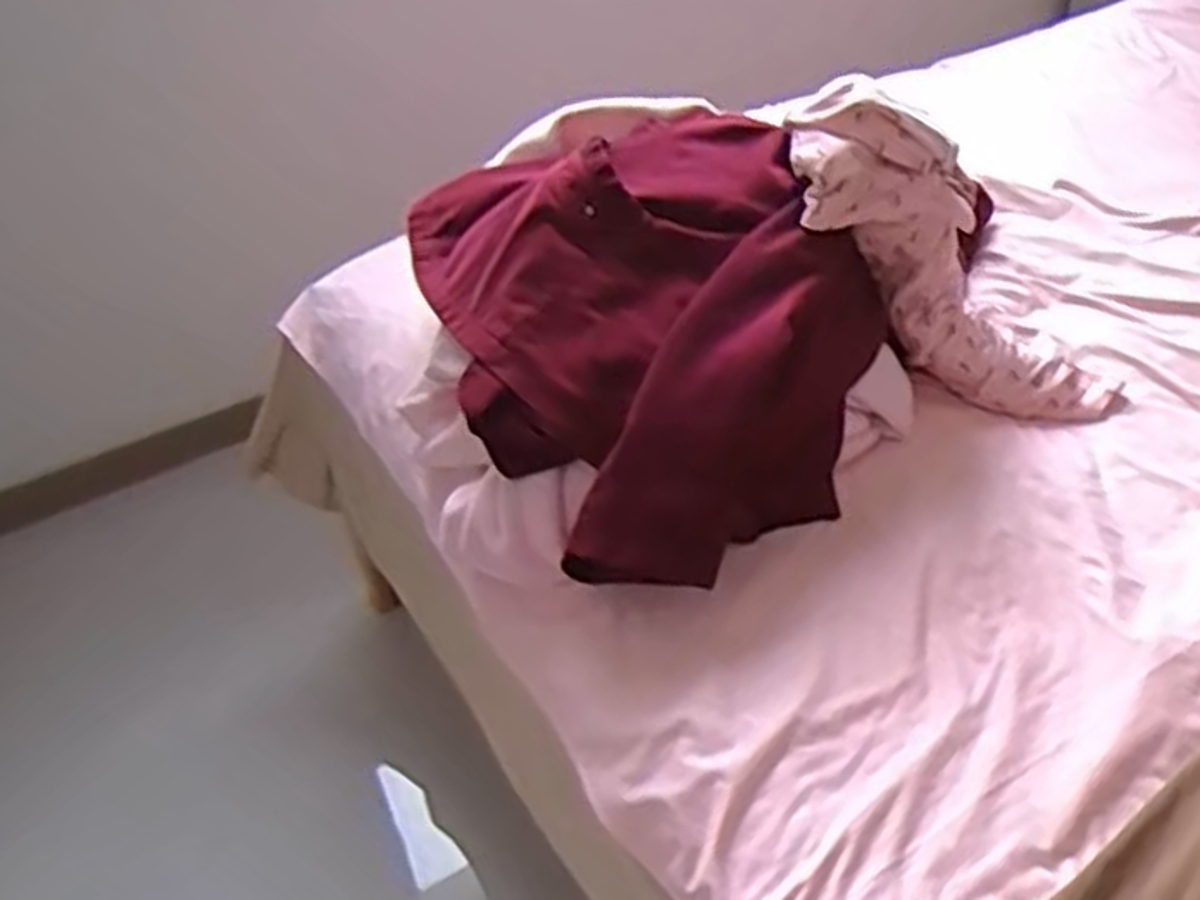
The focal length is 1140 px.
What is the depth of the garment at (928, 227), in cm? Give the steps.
Opposite edges: (836, 82), (1069, 421)
True span: about 34.2 cm
Span in the image = sqrt((1069 - 836)^2 + (421 - 82)^2) = 411 px
Distance from the camera = focal length * true span / span in the image = 1140 * 34.2 / 411 = 94.9 cm
